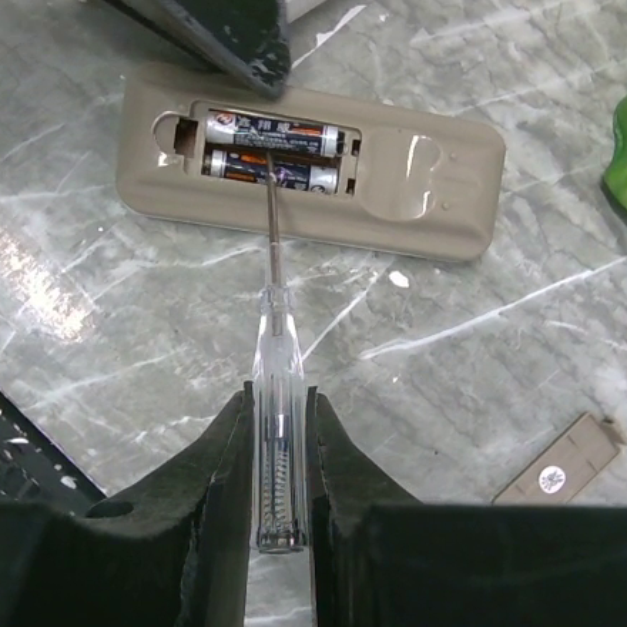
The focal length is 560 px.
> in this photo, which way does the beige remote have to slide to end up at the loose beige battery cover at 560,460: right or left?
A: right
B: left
A
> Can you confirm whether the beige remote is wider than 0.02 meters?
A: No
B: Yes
B
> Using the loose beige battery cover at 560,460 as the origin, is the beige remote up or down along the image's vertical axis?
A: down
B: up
B
